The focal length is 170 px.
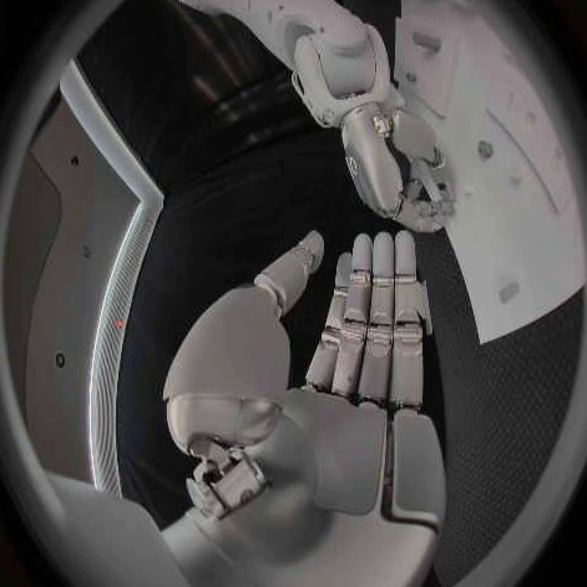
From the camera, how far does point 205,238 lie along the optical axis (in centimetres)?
109.7

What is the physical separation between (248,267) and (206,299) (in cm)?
30.4

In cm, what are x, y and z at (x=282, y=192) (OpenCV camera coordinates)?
(-7.0, -49.2, 96.7)

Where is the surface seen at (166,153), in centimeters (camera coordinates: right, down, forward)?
(-124.0, -108.4, 116.5)

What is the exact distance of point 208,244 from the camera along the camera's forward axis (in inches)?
41.65

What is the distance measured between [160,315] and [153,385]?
1.325 feet

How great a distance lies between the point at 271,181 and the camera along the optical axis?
1.039m

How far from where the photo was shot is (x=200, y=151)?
121.5 cm

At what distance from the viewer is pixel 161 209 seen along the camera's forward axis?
61.38 inches

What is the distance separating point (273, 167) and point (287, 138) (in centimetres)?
30.8

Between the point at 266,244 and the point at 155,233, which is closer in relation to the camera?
the point at 266,244

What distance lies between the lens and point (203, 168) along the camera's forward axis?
1.381 meters

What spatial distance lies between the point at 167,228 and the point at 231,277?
113.2 cm

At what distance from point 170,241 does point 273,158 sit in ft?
3.513

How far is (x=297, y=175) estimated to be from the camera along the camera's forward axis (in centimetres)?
97.6

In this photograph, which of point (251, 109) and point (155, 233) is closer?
point (251, 109)

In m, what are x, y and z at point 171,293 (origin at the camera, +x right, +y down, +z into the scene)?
(-0.883, -0.001, 1.048)

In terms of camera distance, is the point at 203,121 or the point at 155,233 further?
the point at 155,233

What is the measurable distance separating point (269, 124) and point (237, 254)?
0.885 meters

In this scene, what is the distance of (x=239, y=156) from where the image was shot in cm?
129.9

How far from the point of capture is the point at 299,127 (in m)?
1.073
